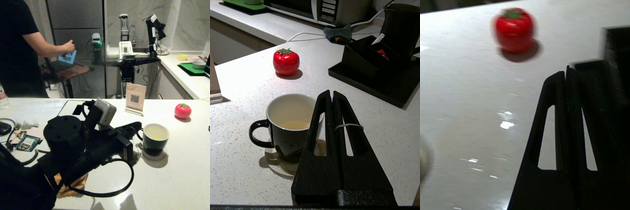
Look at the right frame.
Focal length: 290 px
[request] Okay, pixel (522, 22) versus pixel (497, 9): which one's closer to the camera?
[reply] Pixel (522, 22).
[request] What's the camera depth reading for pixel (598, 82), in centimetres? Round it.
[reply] Roughly 44cm from the viewpoint.
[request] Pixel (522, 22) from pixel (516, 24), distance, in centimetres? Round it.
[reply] Straight line: 1cm.
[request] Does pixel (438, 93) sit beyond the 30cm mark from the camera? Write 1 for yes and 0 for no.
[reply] 1
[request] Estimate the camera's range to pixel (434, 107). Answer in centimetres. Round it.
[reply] Close to 46cm.
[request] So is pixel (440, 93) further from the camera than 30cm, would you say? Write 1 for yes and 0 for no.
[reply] 1
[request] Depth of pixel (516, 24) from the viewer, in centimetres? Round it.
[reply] Approximately 47cm.
